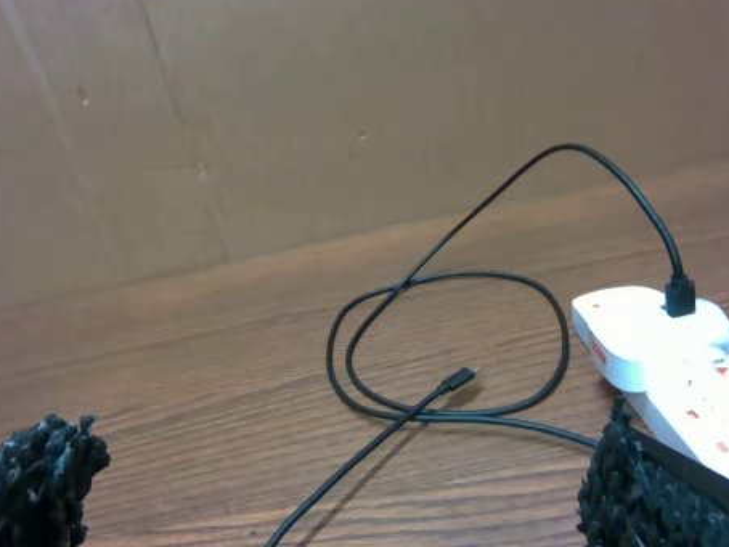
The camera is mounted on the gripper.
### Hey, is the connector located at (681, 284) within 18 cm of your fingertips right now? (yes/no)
no

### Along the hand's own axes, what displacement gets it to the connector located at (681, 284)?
right 18.2 cm, down 6.0 cm and forward 17.9 cm

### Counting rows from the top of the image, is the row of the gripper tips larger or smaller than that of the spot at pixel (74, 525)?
smaller

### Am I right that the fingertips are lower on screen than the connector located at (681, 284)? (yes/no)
yes

